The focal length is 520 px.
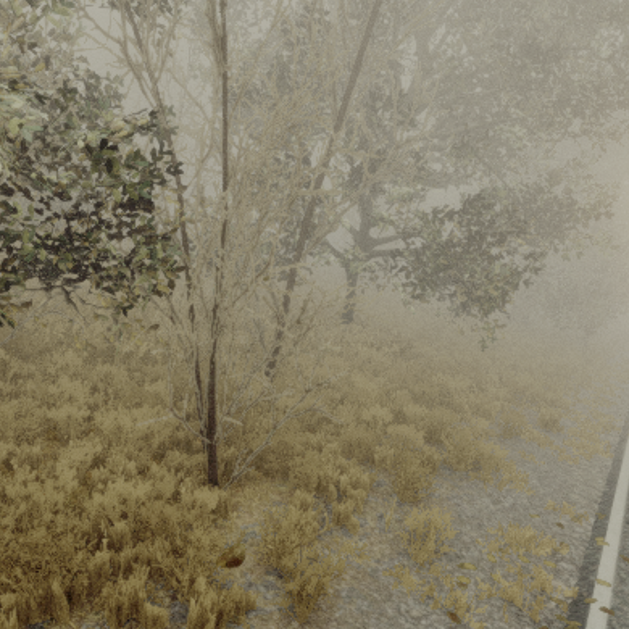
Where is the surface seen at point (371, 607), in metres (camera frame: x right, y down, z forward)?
(0.54, 2.77, 4.68)

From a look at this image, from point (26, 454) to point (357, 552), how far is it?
12.9 feet

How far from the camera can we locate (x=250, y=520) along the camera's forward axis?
225 inches

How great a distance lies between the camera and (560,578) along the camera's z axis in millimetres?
5822

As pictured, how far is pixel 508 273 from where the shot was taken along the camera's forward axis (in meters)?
12.3

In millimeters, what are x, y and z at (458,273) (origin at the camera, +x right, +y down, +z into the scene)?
(3759, -1012, 13460)

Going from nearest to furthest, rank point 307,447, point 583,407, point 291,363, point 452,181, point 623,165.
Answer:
point 307,447 < point 291,363 < point 583,407 < point 452,181 < point 623,165

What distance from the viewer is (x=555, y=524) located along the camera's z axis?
7178 millimetres

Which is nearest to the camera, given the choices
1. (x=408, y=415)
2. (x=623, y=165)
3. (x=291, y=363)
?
(x=408, y=415)

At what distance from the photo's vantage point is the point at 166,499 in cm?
559

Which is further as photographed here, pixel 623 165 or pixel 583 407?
pixel 623 165

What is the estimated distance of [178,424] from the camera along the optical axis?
7215mm

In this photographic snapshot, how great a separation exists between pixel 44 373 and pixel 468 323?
20.3 metres

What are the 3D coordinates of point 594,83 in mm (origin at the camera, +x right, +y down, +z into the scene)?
(7101, -5801, 13402)

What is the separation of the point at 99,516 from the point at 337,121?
820cm

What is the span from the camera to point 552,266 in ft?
101

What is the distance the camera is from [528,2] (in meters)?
14.5

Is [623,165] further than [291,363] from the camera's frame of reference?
Yes

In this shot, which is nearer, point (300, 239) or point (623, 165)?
point (300, 239)

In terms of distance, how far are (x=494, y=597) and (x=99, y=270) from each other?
226 inches

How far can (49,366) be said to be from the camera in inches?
328

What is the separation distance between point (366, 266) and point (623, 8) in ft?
28.2

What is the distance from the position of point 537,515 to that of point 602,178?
3212 centimetres
